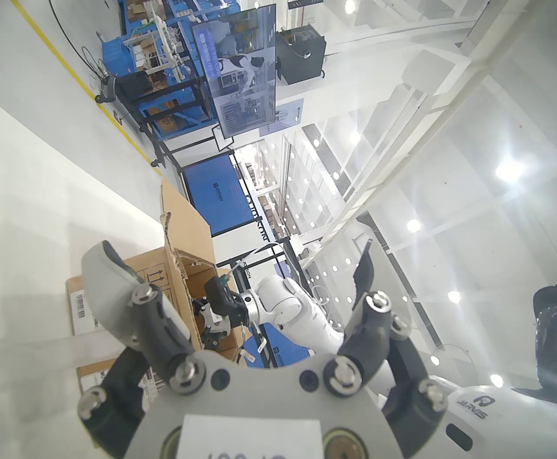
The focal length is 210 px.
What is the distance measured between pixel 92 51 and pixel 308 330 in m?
3.357

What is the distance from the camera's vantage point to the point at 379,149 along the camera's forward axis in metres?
4.586

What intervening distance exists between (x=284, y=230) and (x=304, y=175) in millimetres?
1661

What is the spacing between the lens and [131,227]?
1.738 ft

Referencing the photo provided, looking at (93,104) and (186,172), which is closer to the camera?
(93,104)

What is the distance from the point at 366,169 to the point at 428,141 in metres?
1.332

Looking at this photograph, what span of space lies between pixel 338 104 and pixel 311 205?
302.6cm

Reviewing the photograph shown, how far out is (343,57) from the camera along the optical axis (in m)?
3.353

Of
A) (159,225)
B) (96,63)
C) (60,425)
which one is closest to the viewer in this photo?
(60,425)

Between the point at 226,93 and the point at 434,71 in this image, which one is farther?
the point at 434,71

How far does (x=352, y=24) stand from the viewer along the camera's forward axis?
3.523 m

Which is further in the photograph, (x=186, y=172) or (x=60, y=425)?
(x=186, y=172)

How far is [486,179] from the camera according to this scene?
12.137ft

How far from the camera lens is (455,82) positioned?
352.1cm

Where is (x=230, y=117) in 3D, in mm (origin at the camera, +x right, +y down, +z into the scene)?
(-497, -1620, 2864)

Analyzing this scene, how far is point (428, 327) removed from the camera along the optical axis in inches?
189.44

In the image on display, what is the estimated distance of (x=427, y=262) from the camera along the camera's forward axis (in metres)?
4.822

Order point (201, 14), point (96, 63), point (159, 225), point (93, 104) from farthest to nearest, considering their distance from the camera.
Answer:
point (201, 14)
point (96, 63)
point (93, 104)
point (159, 225)

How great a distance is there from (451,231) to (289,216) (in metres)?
3.874

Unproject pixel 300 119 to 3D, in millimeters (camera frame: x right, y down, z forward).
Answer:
(608, -2045, 3685)

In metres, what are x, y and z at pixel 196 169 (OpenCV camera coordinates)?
(-1.319, -1.222, 3.948)

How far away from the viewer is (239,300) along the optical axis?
1.334 ft

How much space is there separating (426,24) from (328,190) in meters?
3.702
